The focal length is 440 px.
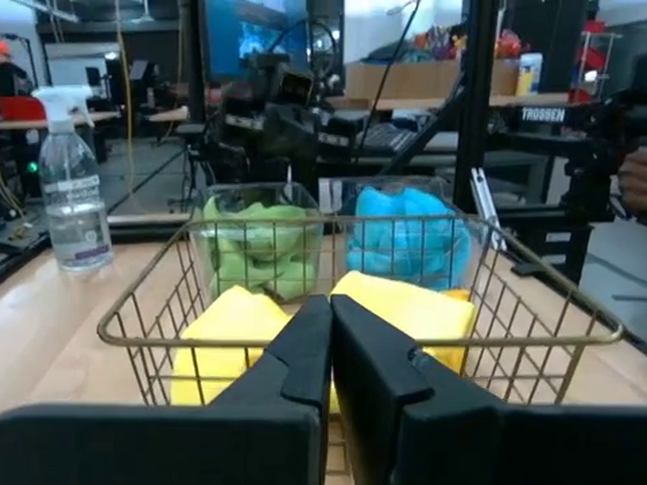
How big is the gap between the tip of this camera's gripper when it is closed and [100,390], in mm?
342

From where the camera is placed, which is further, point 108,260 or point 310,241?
point 108,260

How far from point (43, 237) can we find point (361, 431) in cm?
77.6

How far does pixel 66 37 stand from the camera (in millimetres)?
4589

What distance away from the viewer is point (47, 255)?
0.674 m

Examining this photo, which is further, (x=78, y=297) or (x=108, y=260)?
(x=108, y=260)

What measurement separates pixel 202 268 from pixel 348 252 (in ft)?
0.586

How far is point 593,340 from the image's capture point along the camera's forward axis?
226 millimetres

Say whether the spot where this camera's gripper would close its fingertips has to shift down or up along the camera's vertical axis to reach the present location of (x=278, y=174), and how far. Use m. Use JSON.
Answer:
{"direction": "up", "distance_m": 0.131}

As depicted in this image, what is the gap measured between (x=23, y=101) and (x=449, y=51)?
388.9 centimetres

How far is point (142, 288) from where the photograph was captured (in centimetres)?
56.1

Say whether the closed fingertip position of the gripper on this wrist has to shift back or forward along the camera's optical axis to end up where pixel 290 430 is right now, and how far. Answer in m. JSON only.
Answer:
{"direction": "back", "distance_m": 0.075}

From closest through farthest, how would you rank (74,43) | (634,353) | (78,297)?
1. (634,353)
2. (78,297)
3. (74,43)

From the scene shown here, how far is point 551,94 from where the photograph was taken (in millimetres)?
2664

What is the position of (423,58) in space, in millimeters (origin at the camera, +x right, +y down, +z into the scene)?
(532, -985, 2386)

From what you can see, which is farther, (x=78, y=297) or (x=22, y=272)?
(x=22, y=272)

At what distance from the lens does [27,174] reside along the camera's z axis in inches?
163.11

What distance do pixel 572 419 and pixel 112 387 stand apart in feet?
1.337

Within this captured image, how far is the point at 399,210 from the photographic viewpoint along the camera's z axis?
0.550m

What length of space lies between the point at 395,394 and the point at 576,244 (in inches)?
34.82

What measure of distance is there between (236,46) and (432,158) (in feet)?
2.074

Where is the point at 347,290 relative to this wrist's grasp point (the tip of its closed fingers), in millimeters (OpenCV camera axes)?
(17, 18, 238)

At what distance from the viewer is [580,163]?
0.830 metres

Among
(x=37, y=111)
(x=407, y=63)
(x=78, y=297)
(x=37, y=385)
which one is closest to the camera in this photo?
(x=37, y=385)

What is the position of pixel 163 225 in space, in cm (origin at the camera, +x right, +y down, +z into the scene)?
(-29.1, -3.1, 77.4)

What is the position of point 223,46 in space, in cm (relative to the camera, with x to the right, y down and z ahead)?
(-27.4, -53.3, 116.9)

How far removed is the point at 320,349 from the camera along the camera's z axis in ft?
0.251
